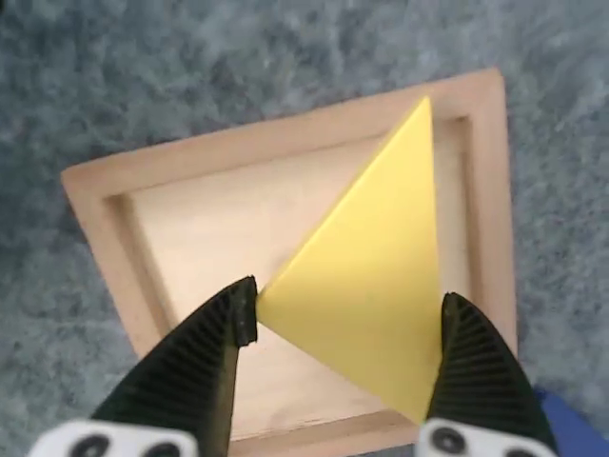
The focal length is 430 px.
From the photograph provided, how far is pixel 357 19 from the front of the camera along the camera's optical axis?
11.5 cm

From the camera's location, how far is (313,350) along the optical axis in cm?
11.2

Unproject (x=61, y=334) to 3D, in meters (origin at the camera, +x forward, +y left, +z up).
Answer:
(0.144, 0.085, -0.035)

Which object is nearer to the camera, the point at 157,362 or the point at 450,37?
the point at 157,362

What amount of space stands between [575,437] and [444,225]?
102 mm

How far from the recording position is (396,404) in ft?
0.38

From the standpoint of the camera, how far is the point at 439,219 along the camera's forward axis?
0.13 m

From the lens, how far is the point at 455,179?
0.13 m

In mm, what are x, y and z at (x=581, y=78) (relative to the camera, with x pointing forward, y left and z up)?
(123, -77, 43)

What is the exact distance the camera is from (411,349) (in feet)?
0.36

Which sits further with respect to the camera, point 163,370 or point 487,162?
point 487,162

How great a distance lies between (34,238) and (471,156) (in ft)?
0.43

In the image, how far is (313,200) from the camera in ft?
0.43

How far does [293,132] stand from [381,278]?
4.5 cm

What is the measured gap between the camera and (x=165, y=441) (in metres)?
0.07

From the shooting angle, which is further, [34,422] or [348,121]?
[34,422]

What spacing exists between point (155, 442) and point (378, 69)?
0.10 metres
